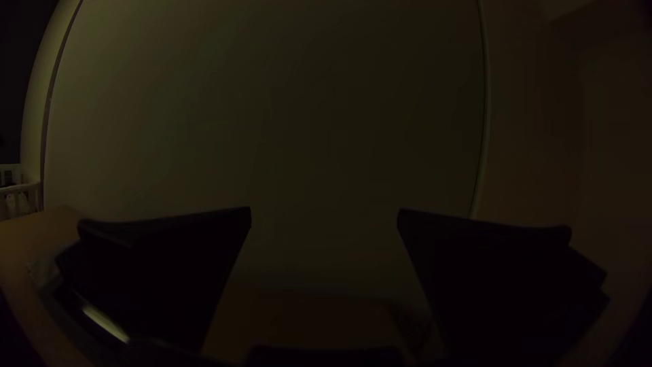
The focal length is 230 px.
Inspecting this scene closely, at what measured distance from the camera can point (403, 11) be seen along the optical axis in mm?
594

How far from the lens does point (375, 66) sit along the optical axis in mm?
587

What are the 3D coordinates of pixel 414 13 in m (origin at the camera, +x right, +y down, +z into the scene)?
(0.283, -0.445, 0.598)

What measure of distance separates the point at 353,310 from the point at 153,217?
0.606 meters

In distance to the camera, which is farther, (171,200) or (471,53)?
(471,53)

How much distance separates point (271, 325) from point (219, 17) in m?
0.792

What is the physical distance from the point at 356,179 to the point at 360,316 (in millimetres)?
348

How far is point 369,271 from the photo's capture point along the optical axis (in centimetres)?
58.6

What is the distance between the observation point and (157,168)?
52.9cm

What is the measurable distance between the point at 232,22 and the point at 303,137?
0.391m

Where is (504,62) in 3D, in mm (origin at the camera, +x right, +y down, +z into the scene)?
(593, -305, 557)

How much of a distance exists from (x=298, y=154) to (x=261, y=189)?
12.6 centimetres

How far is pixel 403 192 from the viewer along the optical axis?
59.6 centimetres

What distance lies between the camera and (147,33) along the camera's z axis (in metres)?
0.512

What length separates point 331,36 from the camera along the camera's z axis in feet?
1.884

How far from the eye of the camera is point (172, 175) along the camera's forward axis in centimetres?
53.5

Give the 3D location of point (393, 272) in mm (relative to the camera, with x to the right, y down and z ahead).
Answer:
(198, 337, 592)

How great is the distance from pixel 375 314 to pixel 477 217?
1.412 feet

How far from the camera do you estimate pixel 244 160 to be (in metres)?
0.557
